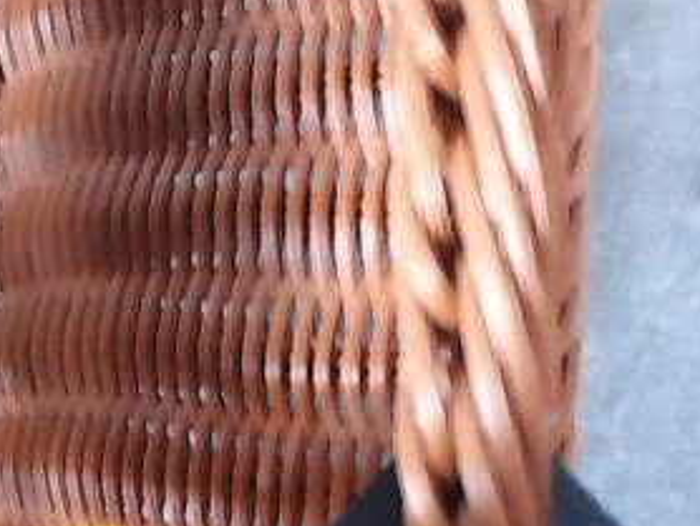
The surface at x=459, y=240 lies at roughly 3.8 in from the camera.
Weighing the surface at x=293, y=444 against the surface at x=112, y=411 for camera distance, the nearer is the surface at x=293, y=444.
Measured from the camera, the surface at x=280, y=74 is 8.1 in away.
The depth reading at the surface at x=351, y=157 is 7.5 in.
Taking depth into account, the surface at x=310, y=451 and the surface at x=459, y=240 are 3.8 in apart.
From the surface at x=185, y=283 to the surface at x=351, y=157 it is 1.7 in.
